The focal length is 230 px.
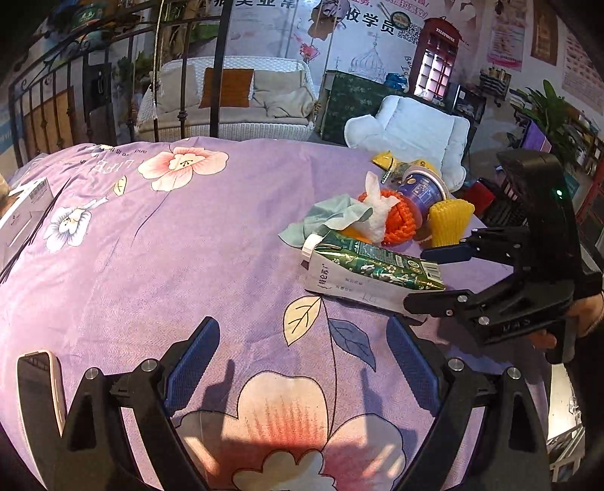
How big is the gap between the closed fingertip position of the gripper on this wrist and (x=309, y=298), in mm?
78

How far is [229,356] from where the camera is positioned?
152 millimetres

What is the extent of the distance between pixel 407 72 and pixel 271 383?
10.027 ft

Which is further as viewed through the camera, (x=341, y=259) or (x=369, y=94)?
(x=369, y=94)

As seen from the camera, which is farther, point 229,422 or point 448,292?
point 448,292

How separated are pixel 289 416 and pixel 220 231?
194 millimetres

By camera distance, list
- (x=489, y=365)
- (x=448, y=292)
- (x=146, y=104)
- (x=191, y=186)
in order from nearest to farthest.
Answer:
(x=448, y=292) < (x=489, y=365) < (x=191, y=186) < (x=146, y=104)

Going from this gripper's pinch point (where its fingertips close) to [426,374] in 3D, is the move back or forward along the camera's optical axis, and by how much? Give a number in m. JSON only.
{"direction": "back", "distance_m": 0.064}

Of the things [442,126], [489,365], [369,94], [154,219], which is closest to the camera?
[489,365]

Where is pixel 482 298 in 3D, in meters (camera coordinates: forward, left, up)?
(0.114, -0.115, -0.028)

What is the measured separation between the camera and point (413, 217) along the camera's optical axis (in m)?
0.292

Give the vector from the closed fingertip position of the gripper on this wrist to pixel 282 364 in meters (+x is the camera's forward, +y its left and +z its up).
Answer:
(0.027, 0.015, -0.046)

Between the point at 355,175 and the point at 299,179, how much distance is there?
0.105 metres

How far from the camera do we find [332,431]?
0.403 feet

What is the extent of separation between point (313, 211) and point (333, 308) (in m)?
0.115

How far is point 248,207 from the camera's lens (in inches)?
11.09

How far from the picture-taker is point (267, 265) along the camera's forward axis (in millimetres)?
225

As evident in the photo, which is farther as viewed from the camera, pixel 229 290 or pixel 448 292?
pixel 229 290

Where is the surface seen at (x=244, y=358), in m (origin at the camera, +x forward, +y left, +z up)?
(0.154, 0.043, -0.076)

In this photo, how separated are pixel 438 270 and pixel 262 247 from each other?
6.99 inches

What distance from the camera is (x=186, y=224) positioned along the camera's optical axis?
24.1 cm

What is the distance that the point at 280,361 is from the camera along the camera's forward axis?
159mm

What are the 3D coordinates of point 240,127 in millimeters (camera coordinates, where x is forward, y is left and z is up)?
(1105, 346, 697)

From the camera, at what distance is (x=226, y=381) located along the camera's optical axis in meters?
0.137

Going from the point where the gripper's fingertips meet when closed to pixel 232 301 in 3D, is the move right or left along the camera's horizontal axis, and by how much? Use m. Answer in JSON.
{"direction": "left", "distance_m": 0.060}

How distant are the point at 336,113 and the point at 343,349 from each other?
7.287 ft

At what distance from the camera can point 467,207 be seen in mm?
278
